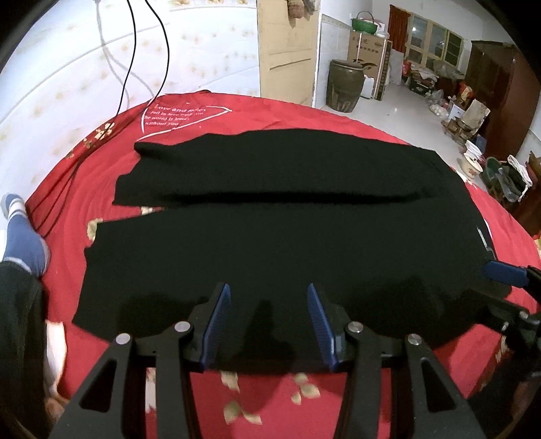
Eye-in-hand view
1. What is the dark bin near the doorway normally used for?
It is normally used for holding rubbish or other items.
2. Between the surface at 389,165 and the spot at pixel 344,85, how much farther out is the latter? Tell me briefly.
Roughly 110.6cm.
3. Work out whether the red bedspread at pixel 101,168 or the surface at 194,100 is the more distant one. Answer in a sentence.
The more distant is the surface at 194,100.
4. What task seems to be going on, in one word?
Folding
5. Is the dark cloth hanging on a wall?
No, it is spread out on a red patterned cover.
